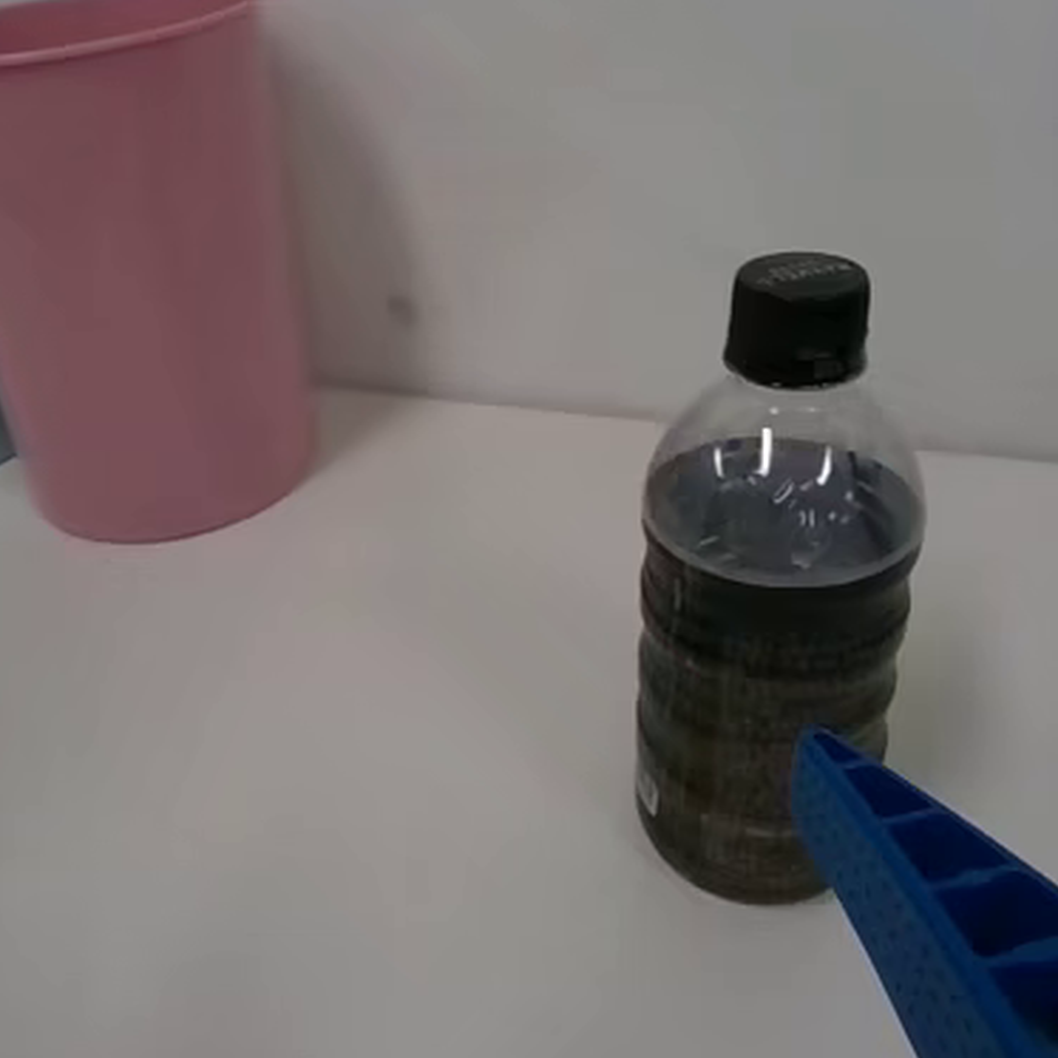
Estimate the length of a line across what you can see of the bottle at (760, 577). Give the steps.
Actual span ≈ 6.4 cm
Opposite edges: (643, 574), (909, 582)
Apparent span = sqrt((909 - 643)^2 + (582 - 574)^2) = 266 px
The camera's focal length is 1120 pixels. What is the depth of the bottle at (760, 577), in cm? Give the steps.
Distance from the camera = focal length * actual span / apparent span = 1120 * 6.4 / 266 = 26.9 cm
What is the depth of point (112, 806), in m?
0.38
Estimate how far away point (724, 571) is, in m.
0.27
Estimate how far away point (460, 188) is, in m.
0.55
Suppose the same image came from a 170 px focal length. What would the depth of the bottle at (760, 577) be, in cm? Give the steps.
Distance from the camera = focal length * actual span / apparent span = 170 * 6.4 / 266 = 4.1 cm
